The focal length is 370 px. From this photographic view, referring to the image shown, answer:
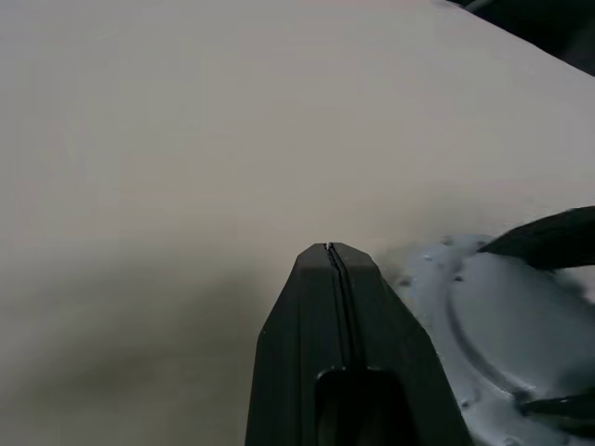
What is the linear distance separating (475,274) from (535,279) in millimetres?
28

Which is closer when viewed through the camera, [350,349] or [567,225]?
[350,349]

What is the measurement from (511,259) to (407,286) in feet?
0.165

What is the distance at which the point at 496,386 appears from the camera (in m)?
0.120

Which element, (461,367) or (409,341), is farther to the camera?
(461,367)

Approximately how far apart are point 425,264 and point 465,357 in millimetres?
41

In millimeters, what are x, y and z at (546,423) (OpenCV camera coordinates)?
(77, 61, 111)

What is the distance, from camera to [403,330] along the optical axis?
0.062 metres

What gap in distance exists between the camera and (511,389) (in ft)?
0.388

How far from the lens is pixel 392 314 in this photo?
0.211 feet

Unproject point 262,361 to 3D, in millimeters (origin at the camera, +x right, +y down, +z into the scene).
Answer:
(-6, 23, 60)

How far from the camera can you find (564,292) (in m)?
0.152

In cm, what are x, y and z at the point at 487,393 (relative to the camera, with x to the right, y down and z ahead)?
(6.2, 5.5, 11.9)

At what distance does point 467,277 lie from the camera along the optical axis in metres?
0.146

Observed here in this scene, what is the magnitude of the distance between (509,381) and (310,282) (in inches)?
3.62

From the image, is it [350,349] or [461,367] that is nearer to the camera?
[350,349]

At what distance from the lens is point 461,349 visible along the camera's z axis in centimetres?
12.6

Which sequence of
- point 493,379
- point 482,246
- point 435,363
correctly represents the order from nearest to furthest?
point 435,363 → point 493,379 → point 482,246

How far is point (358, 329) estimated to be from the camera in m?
0.062

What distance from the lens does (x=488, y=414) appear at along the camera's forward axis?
0.115 m

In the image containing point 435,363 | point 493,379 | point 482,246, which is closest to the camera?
point 435,363

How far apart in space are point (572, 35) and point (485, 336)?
1022mm
